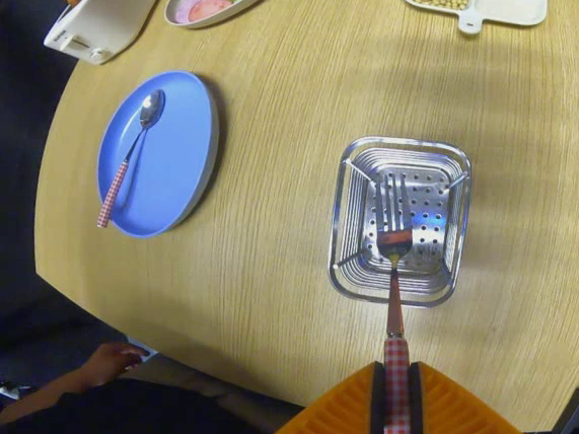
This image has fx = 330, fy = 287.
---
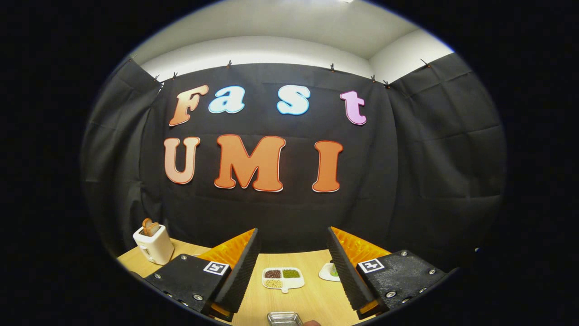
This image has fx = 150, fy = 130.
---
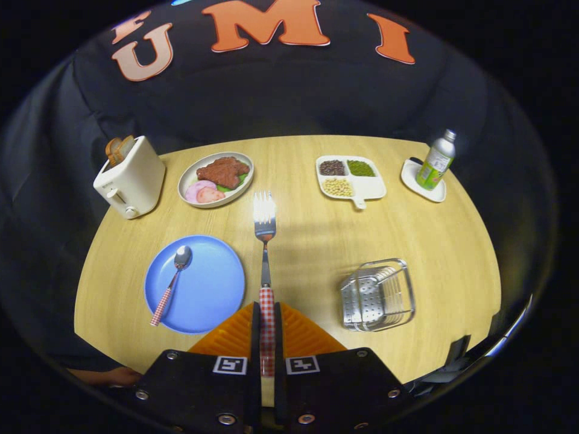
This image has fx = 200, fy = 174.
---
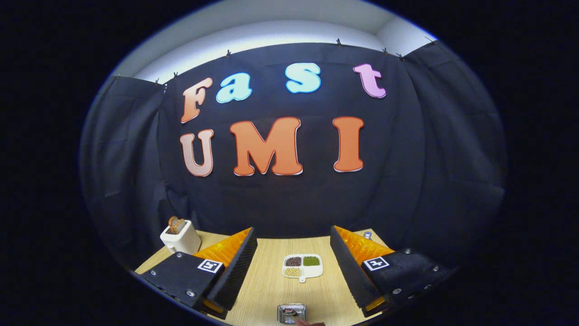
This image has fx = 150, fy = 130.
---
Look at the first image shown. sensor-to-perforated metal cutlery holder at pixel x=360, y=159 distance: 26.3 cm
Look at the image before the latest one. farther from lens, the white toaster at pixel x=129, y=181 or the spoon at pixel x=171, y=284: the white toaster
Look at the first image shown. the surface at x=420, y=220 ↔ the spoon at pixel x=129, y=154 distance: 34.5 cm
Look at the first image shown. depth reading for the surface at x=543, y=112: 20.2 cm
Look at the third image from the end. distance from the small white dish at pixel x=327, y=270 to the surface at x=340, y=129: 78.5 cm
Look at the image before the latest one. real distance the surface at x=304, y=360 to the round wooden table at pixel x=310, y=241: 28.7 cm
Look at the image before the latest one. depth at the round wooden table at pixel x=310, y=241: 34.6 cm
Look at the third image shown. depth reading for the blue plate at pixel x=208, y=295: 28.3 cm
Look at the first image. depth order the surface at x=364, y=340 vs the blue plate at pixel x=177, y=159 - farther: the blue plate at pixel x=177, y=159
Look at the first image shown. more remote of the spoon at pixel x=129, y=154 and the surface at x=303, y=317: the spoon at pixel x=129, y=154
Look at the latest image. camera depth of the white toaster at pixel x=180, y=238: 39.8 cm
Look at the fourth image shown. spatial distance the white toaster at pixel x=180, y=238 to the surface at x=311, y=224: 65.5 cm
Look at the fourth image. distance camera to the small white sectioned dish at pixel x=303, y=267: 43.5 cm
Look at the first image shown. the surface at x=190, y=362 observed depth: 36.6 cm
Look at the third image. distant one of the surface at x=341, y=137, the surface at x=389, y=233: the surface at x=341, y=137
